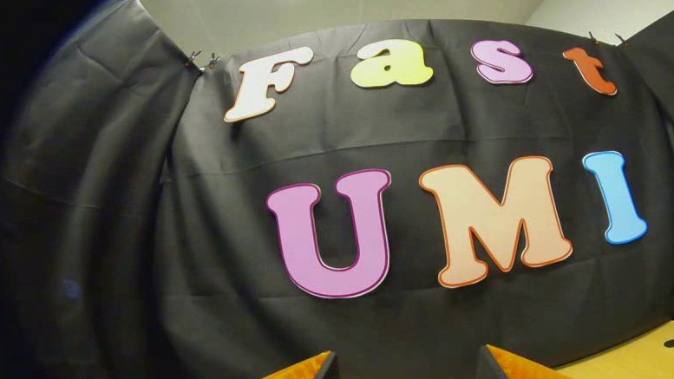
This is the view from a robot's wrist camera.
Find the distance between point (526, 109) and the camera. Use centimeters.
I'd estimate 60.8 cm.

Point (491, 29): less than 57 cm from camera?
no

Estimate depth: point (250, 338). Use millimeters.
Depth: 621 mm.

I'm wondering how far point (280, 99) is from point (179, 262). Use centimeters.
Looks like 61.0 cm.

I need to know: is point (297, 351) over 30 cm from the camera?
yes

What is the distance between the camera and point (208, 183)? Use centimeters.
75.9 cm.

